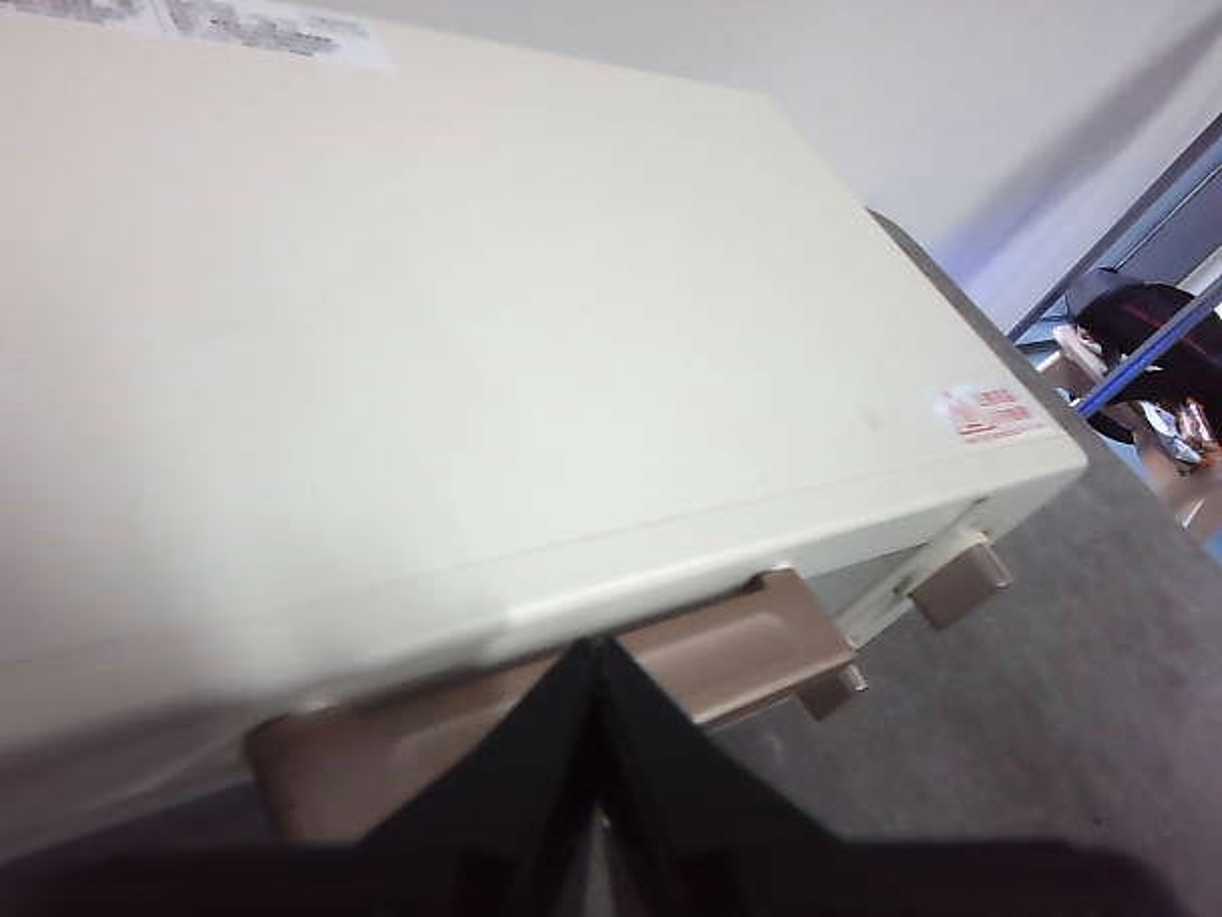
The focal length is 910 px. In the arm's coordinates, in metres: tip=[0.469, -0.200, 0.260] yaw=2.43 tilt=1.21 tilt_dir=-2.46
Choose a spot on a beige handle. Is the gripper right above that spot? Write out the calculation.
Beige handle: pixel (720, 652)
Where the gripper would land: (518, 809)
Gap right in the image: about 0.048 m
Gap up in the image: about 0.050 m
Image right, in the arm's axes = (cos(yaw), sin(yaw)) = (cos(2.43), sin(2.43)) = (-0.757, 0.653)
Image up, in the arm's axes = (-sin(yaw), cos(yaw)) = (-0.653, -0.757)
Move = gap right * image right + gap up * image up = 0.048 * (-0.757, 0.653) + 0.050 * (-0.653, -0.757) = (-0.069, -0.007) m
New position = tip + move = (0.469, -0.200) + (-0.069, -0.007) = (0.400, -0.207) m
Length of the move = sqrt((-0.069)^2 + (-0.007)^2) = 0.069 m
Lined up (within 0.02 m)? 0.069 >= 0.02, so no
